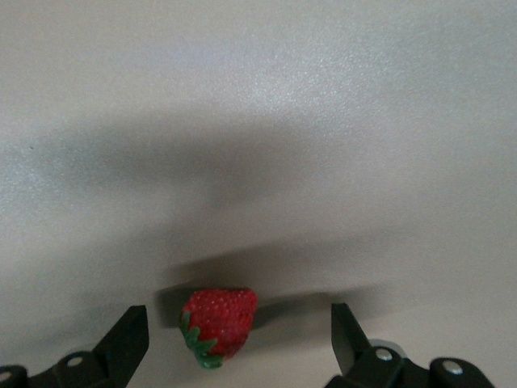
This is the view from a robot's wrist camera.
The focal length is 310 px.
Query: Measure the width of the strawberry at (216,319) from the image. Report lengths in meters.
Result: about 0.03 meters
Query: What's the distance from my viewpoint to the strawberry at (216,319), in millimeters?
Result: about 133 millimeters
